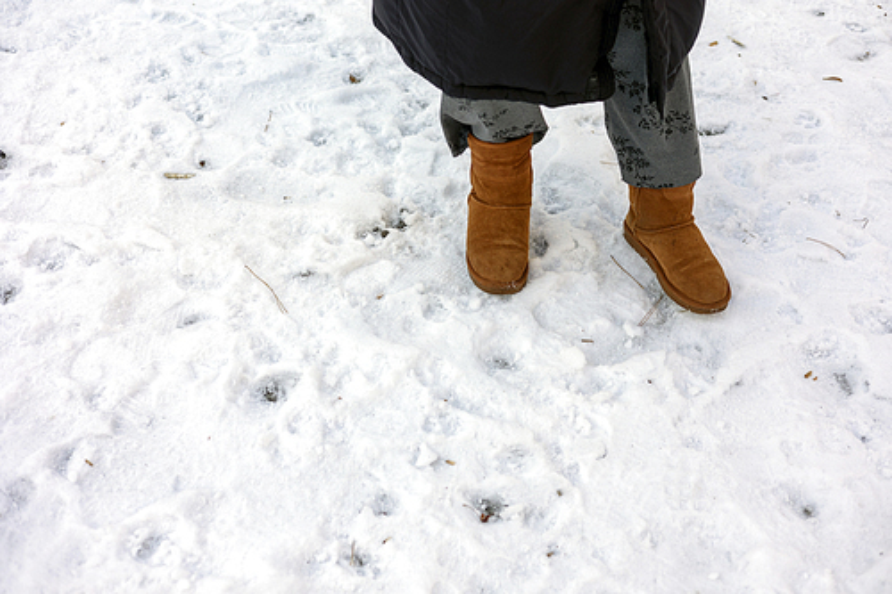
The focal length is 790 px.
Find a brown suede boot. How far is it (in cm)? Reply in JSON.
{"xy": [500, 214], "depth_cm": 142.2}
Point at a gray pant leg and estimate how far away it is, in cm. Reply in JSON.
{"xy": [489, 122], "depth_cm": 128.3}
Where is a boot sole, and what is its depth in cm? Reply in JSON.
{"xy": [669, 286], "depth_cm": 139.9}
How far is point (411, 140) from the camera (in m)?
1.690
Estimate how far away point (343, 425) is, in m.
1.253
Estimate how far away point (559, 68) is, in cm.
110.6
